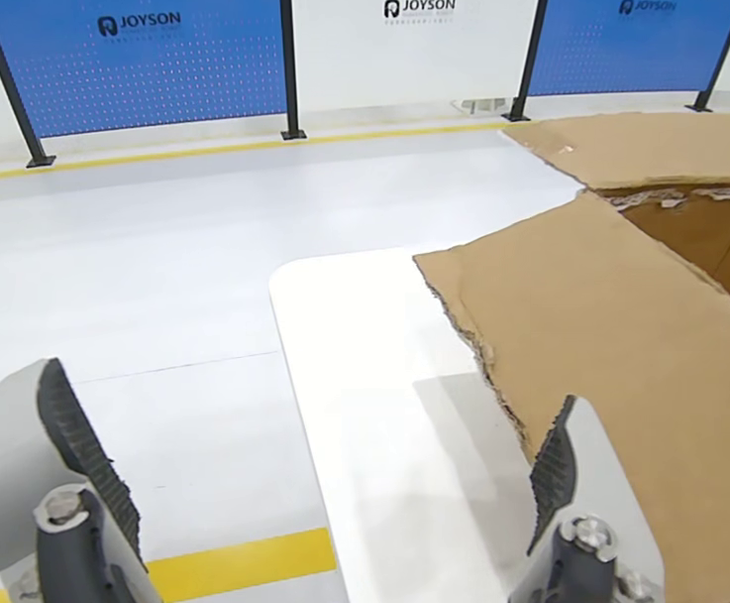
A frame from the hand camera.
**Question:** the depth at the spot at (433,13), in centimeters?
**Answer:** 279

**Question:** How far is the spot at (292,20) from me, looking through this camera, in centimeters?
**Answer:** 262

**Question:** What distance is the spot at (227,13) from the camera at, in centimeters?
**Answer:** 250

**Question:** Which of the two, the spot at (320,261) or the spot at (225,128), is further from the camera?
**Answer:** spot at (225,128)

**Question:** The spot at (664,29) farther than the spot at (423,376) by, in centimeters?
**Answer:** 280

